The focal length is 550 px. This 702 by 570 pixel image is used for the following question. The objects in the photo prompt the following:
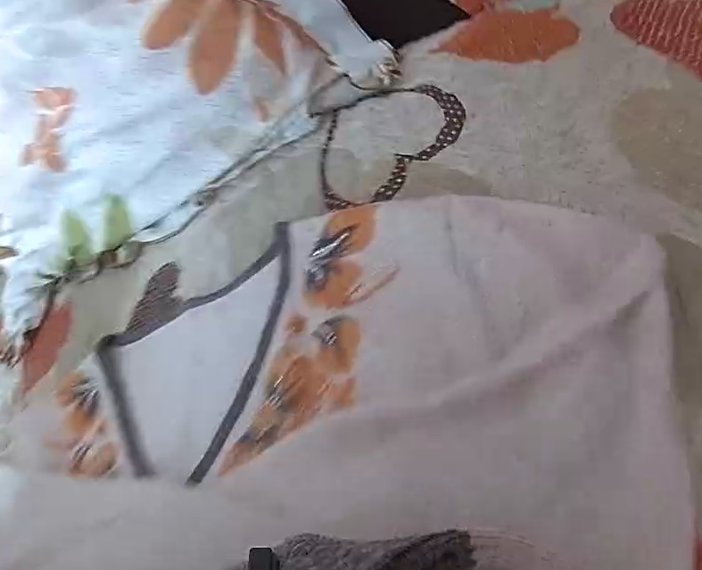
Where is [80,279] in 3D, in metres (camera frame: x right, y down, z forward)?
(-0.244, -0.014, 0.462)

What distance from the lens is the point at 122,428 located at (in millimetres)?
316

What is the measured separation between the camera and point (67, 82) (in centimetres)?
36.2

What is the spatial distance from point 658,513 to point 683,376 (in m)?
0.051

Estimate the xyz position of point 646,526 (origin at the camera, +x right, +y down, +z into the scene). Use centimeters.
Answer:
(9.3, 6.6, 13.9)

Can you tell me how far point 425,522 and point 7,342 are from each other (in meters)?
0.472

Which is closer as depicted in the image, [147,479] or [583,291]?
[583,291]

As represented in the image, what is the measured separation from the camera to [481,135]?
282mm

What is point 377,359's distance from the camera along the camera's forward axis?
0.740 feet

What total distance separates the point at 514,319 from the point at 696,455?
0.083 meters

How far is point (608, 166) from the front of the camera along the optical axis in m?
0.231

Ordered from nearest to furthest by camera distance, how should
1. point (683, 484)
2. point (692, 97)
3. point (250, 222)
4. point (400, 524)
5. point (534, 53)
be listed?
point (683, 484), point (400, 524), point (692, 97), point (534, 53), point (250, 222)

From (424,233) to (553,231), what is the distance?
6.3 centimetres

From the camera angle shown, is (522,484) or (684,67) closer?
(522,484)

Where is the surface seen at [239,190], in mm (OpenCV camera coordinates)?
(-77, -69, 385)

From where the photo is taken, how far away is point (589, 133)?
24.6cm

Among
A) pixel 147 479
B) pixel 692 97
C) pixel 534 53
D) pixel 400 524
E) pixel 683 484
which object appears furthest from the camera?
pixel 534 53

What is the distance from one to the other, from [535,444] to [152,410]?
0.744ft

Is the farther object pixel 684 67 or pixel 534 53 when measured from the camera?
pixel 534 53

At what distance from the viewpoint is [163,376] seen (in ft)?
1.040

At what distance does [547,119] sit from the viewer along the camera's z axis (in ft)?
0.868

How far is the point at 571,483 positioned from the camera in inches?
6.14

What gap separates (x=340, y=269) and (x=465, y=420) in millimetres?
109
